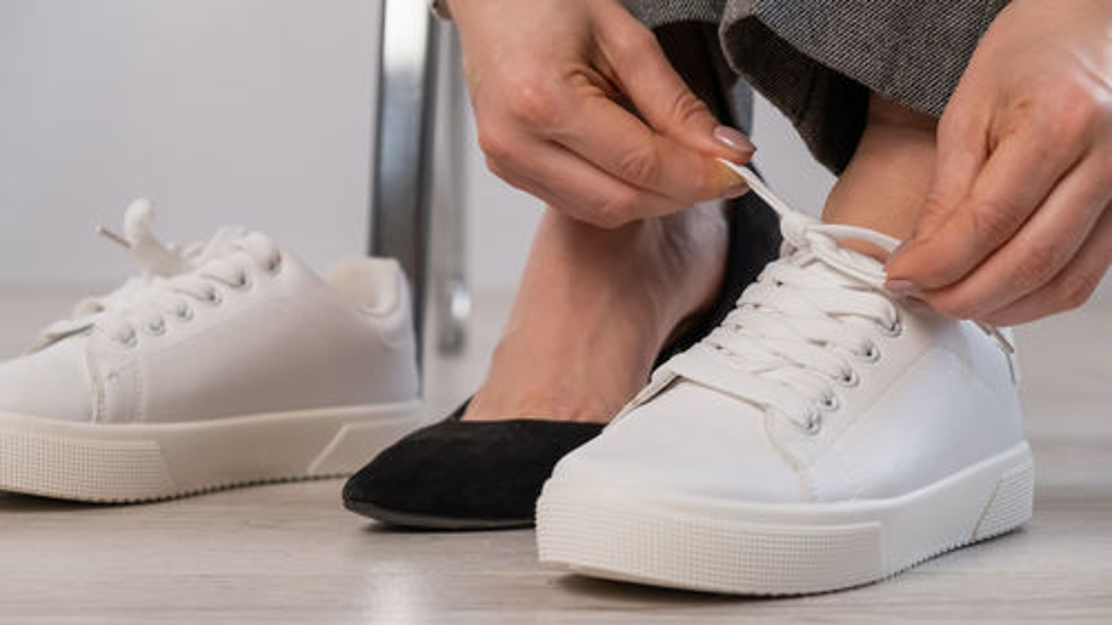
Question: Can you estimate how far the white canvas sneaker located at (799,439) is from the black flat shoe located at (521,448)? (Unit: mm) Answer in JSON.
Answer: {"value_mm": 154}

